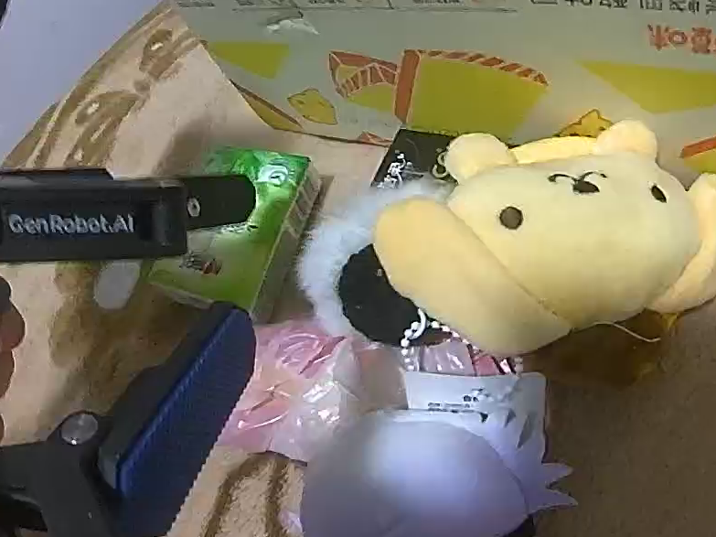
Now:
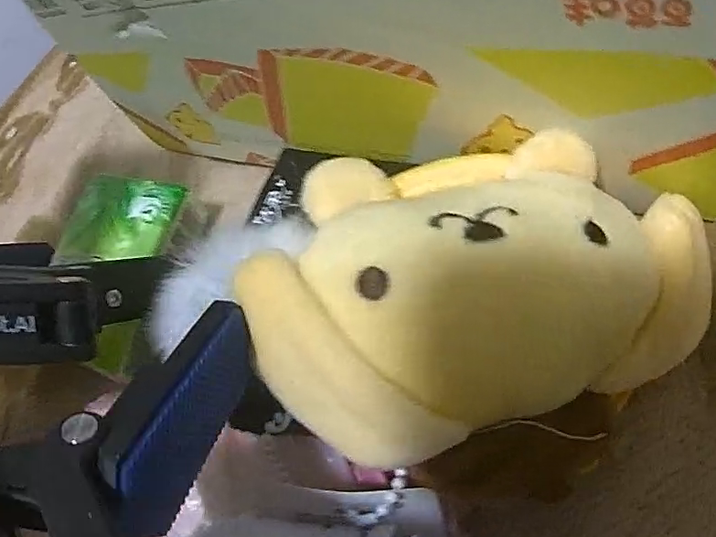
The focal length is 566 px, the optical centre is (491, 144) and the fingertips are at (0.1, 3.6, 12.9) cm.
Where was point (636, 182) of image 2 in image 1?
[685, 164]
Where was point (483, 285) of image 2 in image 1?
[585, 224]
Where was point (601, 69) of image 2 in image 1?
[669, 80]
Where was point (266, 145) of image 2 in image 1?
[384, 127]
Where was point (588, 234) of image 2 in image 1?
[654, 195]
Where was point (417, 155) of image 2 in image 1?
[519, 137]
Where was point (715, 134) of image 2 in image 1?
out of view
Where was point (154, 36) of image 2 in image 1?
[305, 31]
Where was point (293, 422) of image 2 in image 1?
[428, 328]
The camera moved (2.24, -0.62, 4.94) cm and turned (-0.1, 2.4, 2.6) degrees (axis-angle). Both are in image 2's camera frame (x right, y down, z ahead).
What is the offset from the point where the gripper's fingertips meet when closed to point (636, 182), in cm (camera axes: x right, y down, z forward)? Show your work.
In image 1: (685, 164)
Lens distortion: small
Corrected for the turn = (685, 164) rotated by (0.1, -2.4, -2.6) degrees = (660, 155)
Parallax in y = 155 - 182 = -27 px
Pixels from centre = 155 - 144 = 11 px
Depth = (focal length * move down - pixels from centre * move ahead) / parallax = (566 * (-0.62) - 11 * 4.94) / (-27) = (-350.92 - 54.34) / (-27) = -405.26 / (-27) = 15.0 cm
Right of the camera: about 4.0 cm
Down from the camera: about 1.0 cm
Offset = (right, down, depth) - fingertips = (4.0, 1.0, 15.0) - (0.1, 3.6, 12.9) = (3.9, -2.6, 2.1) cm
Is that point where the fingertips would close? no
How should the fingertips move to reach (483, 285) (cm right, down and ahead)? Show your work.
In image 1: (585, 224)
Lens distortion: small
Corrected for the turn = (585, 224) rotated by (0.1, -2.4, -2.6) degrees = (564, 219)
Parallax in x = 564 - 483 = 81 px
Pixels from centre = 564 - 491 = 73 px
Depth = (focal length * move right - pixels from centre * move ahead) / parallax = (566 * 2.24 - 73 * 4.94) / 81 = (1267.84 - 360.62) / 81 = 907.22 / 81 = 11.2 cm
Right of the camera = (x - centre x) * depth / focal length = (483 - 491) * 11.2 / 566 = -0.2 cm
Down from the camera = (y - centre y) * depth / focal length = (285 - 144) * 11.2 / 566 = 2.8 cm
Offset = (right, down, depth) - fingertips = (-0.2, 2.8, 11.2) - (0.1, 3.6, 12.9) = (-0.3, -0.8, -1.7) cm
Is that point where the fingertips would close? maybe
